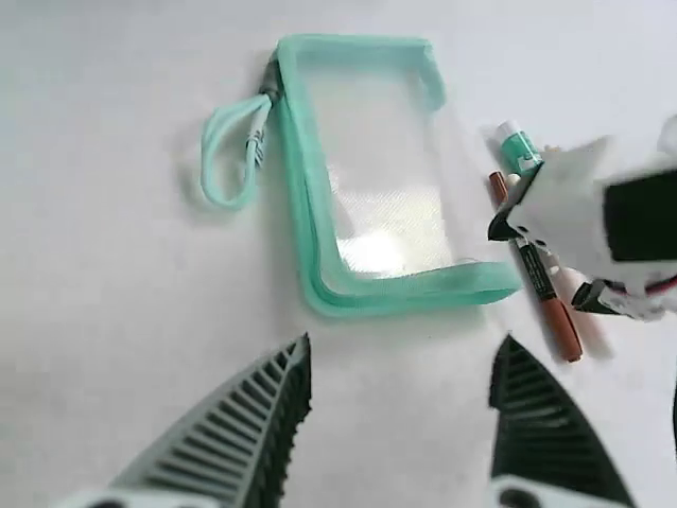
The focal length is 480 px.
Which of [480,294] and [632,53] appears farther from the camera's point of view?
[632,53]

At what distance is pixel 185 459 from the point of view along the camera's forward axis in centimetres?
8.7

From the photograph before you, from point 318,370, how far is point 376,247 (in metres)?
0.085

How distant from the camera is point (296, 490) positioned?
9.34 inches

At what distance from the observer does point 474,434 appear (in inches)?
10.40

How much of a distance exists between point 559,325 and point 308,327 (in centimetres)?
15.7

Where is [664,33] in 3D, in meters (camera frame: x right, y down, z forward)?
(0.315, -0.213, 0.457)

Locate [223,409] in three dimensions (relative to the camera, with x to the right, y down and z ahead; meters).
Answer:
(-0.024, 0.032, 0.099)

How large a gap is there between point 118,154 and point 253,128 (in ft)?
0.276

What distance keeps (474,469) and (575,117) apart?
0.932 feet

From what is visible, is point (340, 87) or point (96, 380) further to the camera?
point (340, 87)

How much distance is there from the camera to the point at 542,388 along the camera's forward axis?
0.343 ft

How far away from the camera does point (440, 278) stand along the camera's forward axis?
0.293 m

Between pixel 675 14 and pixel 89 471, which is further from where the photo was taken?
pixel 675 14

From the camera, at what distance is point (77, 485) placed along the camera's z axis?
0.730 feet

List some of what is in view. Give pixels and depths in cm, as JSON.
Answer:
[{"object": "worktop", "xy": [105, 317], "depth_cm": 25.5}]

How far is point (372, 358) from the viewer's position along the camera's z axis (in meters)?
0.271

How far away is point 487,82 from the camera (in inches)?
14.92
